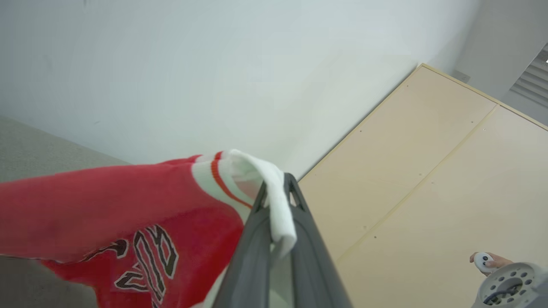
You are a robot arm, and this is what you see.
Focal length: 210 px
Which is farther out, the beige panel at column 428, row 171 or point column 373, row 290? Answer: the beige panel at column 428, row 171
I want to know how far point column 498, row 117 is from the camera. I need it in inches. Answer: about 50.0 inches
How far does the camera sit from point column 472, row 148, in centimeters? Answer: about 126.2 centimeters
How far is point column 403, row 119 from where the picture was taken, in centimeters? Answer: about 146.9 centimeters
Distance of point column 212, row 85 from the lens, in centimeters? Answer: about 75.2 centimeters
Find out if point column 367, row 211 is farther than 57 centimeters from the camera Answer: yep
